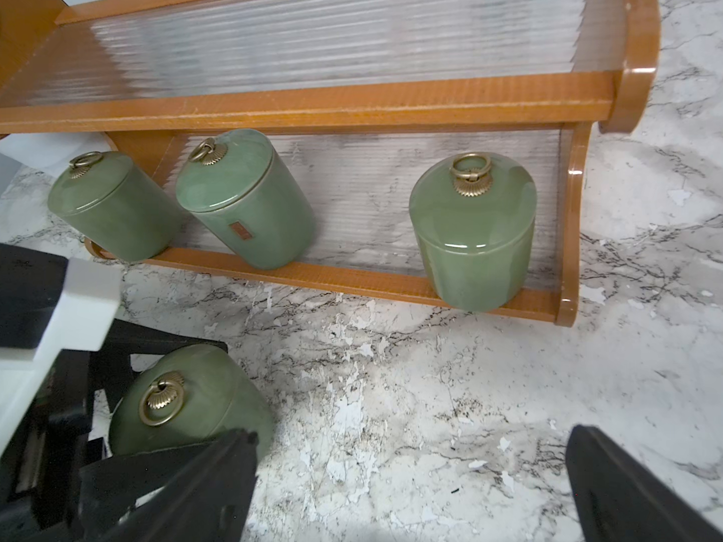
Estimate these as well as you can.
Operator: What's the straight distance from the shelf at (336, 105) over to the surface at (502, 372) (cm)? Roughly is fine. Number only.
Robot: 20
Operator: Estimate the camera's range to the shelf at (336, 105). Answer in cm. Roughly is fine. Number only.
Robot: 17
Operator: What's the camera's distance to the surface at (703, 220) (cm)? Roughly is fine. Number only.
Robot: 23
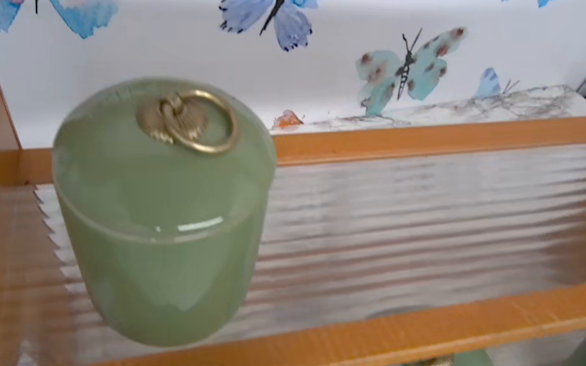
Operator: What's the straight distance from the surface at (198, 290) over to the surface at (168, 45) (cm)? Roughly is fine. Number only.
Robot: 32
Operator: Estimate the camera's range to the surface at (350, 173). Answer in cm. Roughly is fine. Number only.
Robot: 28
Operator: What's the camera's distance to the surface at (184, 300) (cm)? Roughly is fine. Number only.
Robot: 14
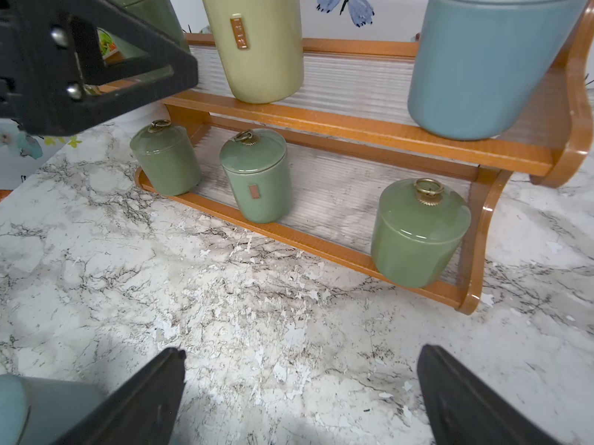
Operator: What's the straight distance from the shelf at (361, 127) over to the surface at (58, 83) (cm)? Roughly is fine. Number only.
Robot: 19
Operator: Estimate the camera's range to the shelf at (361, 127). Answer in cm. Roughly is fine. Number only.
Robot: 20
Operator: What's the camera's distance to the surface at (58, 83) (cm)? Roughly is fine. Number only.
Robot: 12
